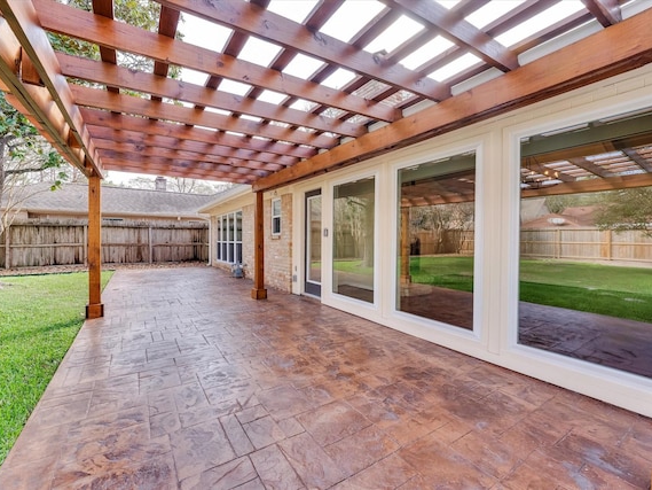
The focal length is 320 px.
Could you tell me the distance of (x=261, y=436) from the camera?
2.08m

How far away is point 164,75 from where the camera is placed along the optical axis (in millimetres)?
2622

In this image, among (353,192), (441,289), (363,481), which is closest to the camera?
(363,481)

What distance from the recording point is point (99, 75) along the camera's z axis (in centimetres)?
243

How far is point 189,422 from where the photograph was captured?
2231 millimetres

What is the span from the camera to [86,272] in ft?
33.8

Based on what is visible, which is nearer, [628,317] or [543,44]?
[543,44]

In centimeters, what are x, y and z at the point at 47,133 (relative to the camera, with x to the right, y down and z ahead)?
(-274, -110, 312)

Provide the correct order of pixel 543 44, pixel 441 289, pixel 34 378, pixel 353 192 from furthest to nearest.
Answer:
pixel 441 289
pixel 353 192
pixel 34 378
pixel 543 44

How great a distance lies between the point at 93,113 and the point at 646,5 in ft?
15.1

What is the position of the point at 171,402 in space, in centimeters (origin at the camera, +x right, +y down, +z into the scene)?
(-122, 124, 251)

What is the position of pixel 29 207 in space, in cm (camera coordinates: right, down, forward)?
(-1204, -153, 1285)

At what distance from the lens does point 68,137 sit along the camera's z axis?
3403 mm

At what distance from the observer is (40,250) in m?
11.4

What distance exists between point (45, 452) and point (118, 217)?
16.5 metres

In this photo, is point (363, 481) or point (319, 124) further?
point (319, 124)

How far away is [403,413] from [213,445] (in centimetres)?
133

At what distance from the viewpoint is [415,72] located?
257 centimetres

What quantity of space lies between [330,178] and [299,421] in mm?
4291

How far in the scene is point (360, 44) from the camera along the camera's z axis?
218 centimetres

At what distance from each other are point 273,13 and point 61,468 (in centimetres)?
291

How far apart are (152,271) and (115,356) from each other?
8.73 metres

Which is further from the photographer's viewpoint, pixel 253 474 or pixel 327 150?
pixel 327 150
